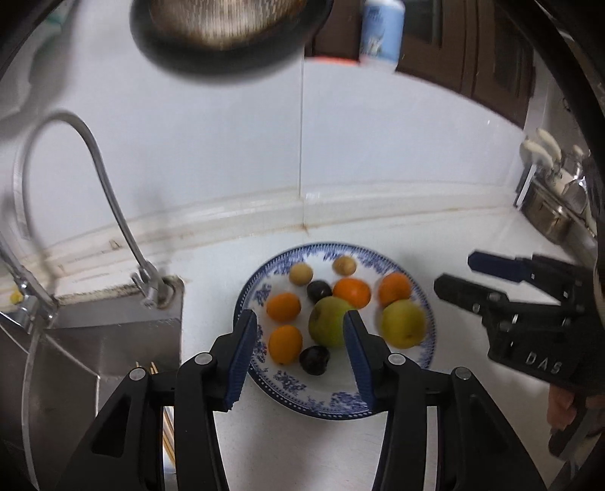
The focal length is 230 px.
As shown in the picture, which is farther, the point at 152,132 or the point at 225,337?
the point at 152,132

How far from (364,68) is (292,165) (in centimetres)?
17.2

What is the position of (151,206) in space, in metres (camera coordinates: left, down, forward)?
(0.210, -0.072, 0.277)

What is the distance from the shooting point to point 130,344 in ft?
0.729

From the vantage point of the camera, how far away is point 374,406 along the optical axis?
0.067 m

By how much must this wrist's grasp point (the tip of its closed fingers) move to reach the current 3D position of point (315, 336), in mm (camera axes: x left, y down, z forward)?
(-15, 37, 69)

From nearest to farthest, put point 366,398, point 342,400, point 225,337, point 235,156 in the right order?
1. point 366,398
2. point 225,337
3. point 342,400
4. point 235,156

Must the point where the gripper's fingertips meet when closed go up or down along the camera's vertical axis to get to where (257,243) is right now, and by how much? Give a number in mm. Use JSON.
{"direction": "up", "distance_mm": 54}

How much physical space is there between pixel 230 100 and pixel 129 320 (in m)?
0.310

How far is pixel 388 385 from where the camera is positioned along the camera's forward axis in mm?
70

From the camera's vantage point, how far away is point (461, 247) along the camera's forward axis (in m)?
0.342

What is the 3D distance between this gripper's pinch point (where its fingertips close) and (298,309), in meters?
0.100

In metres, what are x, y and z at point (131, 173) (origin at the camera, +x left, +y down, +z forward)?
(0.223, -0.111, 0.235)

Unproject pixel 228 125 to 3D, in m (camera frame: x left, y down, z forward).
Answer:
(0.086, -0.158, 0.240)

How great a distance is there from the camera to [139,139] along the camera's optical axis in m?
0.210

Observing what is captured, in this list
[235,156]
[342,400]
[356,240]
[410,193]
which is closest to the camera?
[342,400]

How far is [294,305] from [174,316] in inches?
6.15

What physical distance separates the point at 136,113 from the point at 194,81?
0.080m

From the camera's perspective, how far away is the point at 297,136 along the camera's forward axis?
273 mm

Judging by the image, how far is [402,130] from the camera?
0.972ft

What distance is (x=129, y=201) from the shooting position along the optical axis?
259 mm

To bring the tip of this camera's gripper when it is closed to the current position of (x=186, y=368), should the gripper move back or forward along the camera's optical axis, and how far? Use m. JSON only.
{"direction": "back", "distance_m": 0.061}

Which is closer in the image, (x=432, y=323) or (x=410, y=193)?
(x=432, y=323)

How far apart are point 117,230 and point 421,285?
0.450 meters

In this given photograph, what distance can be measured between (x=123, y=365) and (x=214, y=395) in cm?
24.9

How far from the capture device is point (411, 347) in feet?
0.682
